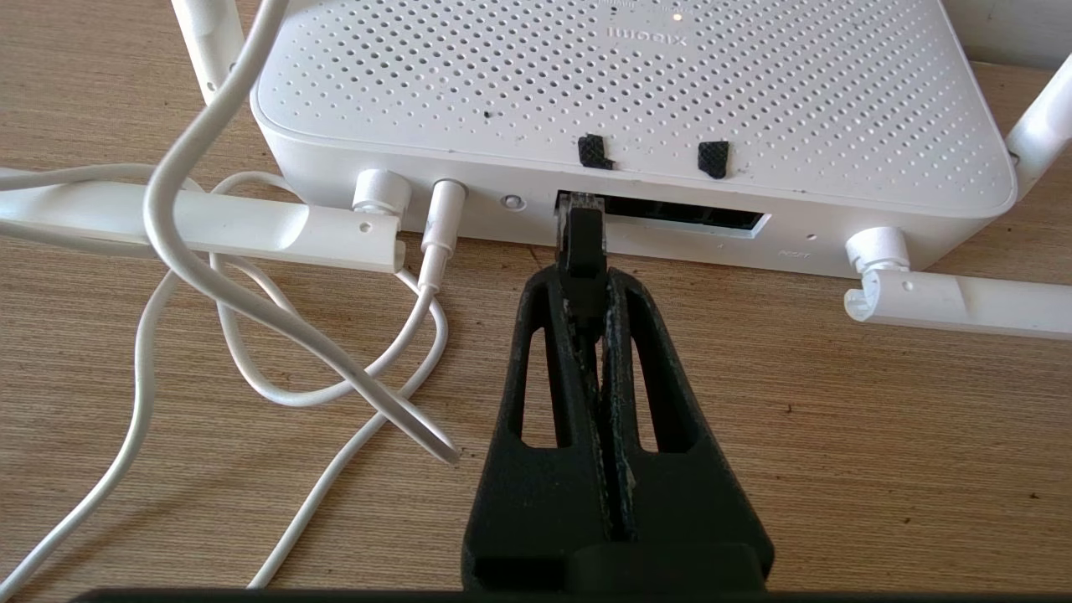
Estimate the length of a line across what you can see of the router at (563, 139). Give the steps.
True size ~ 19.6 cm
Edges: (266, 139), (1002, 139)
Size in the image = 1002 - 266 = 736 px
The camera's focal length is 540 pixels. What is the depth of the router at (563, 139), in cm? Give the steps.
Distance from the camera = focal length * true size / size in the image = 540 * 19.6 / 736 = 14.4 cm
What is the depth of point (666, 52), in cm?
14.8
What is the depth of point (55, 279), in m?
0.14
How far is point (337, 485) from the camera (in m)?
0.13
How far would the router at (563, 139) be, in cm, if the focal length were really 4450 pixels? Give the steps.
Distance from the camera = focal length * true size / size in the image = 4450 * 19.6 / 736 = 118.5 cm
